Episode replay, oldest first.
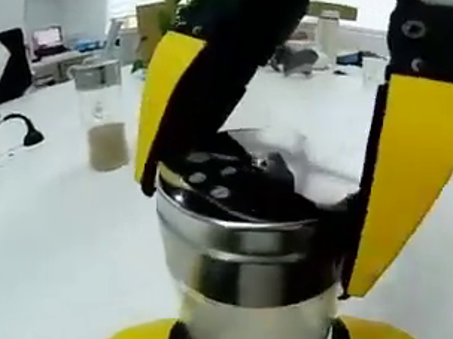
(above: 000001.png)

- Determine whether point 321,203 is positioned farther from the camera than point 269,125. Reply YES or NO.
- NO
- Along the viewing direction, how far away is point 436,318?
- roughly 0.15 m
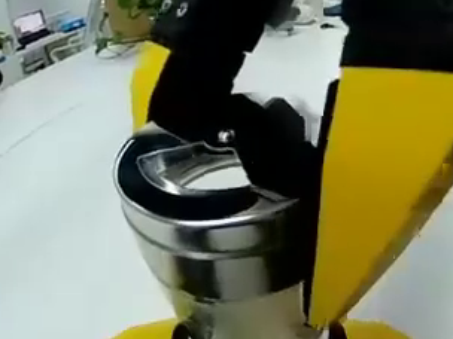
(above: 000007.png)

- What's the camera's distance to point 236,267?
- roughly 0.06 m
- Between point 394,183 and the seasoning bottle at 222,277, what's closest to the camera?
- point 394,183
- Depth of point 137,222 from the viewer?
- roughly 0.06 m
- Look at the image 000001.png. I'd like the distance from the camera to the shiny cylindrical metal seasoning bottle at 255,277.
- roughly 0.07 m
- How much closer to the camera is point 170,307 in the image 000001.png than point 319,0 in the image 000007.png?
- 0.73 m
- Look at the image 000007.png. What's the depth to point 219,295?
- roughly 0.07 m
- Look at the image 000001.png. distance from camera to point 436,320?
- roughly 0.15 m
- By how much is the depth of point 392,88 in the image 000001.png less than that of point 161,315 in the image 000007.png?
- 0.11 m
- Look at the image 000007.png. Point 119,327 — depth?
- roughly 0.16 m
